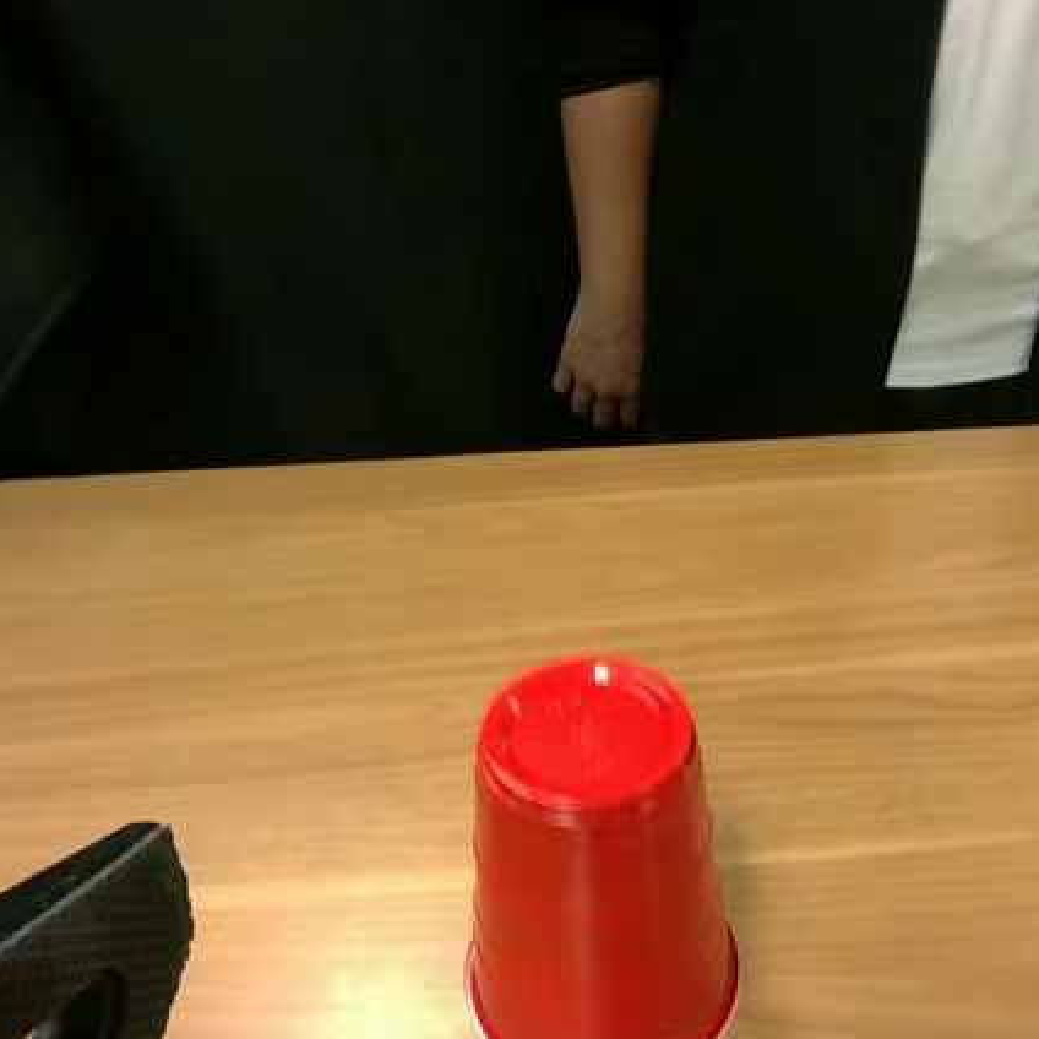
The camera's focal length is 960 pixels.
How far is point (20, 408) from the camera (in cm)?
73.6
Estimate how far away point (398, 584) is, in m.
0.53
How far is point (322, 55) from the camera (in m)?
0.64
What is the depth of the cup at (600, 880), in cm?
29.2
